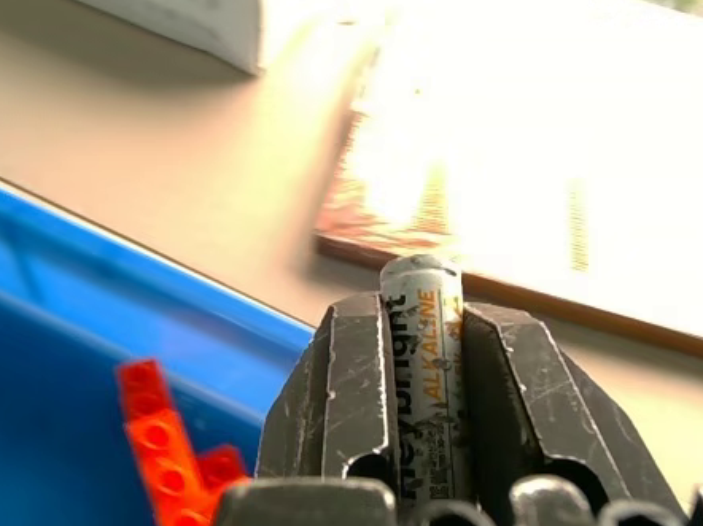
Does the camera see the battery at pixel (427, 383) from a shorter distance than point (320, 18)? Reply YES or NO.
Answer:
YES.
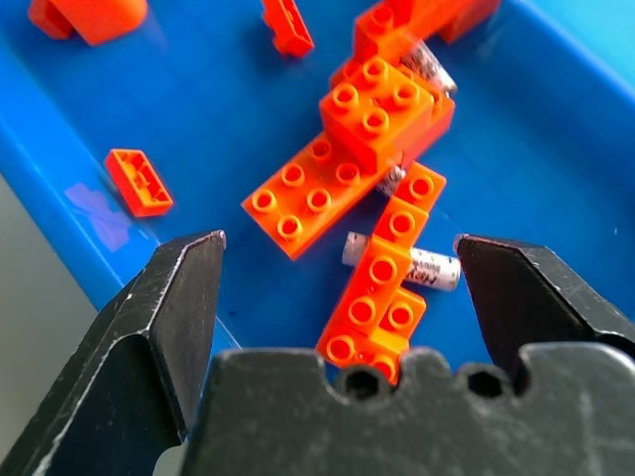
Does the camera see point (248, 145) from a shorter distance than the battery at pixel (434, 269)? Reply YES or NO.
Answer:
NO.
